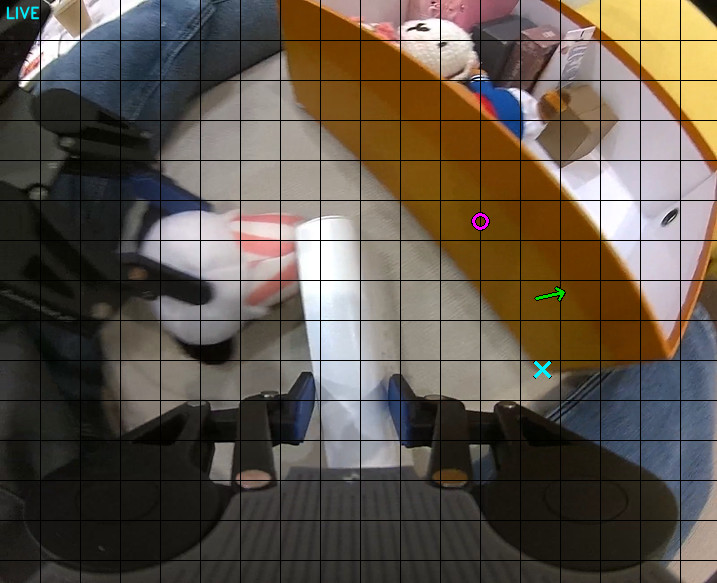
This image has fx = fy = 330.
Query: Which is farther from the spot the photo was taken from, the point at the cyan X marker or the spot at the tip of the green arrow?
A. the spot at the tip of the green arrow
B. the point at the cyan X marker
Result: B
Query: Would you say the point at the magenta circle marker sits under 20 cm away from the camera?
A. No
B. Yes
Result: B
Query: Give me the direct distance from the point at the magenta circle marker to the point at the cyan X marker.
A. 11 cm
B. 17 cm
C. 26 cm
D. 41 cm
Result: A
